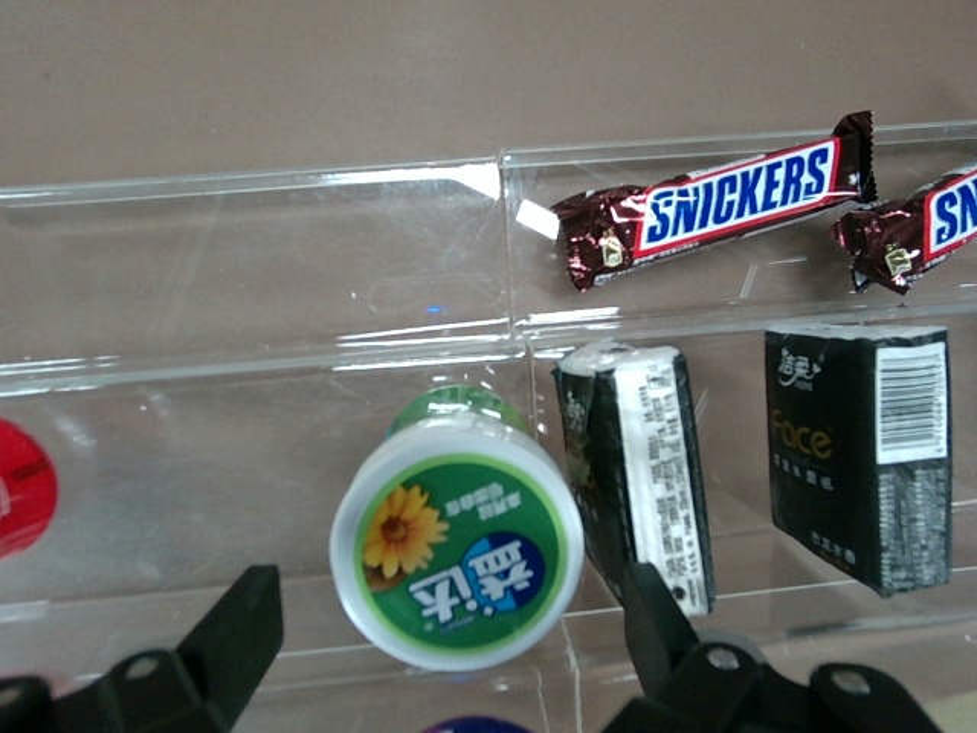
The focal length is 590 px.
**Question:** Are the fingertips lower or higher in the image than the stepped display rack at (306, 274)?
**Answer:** In the image, the fingertips appear lower than the stepped display rack at (306, 274).

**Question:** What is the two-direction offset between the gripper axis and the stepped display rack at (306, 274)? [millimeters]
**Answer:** It's 81 mm to the left and 81 mm up in the gripper's frame.

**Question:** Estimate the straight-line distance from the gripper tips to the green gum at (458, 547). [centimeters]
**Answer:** The green gum at (458, 547) is 3.3 cm away.

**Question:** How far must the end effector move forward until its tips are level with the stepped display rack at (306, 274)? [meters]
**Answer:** It's 0.137 m.

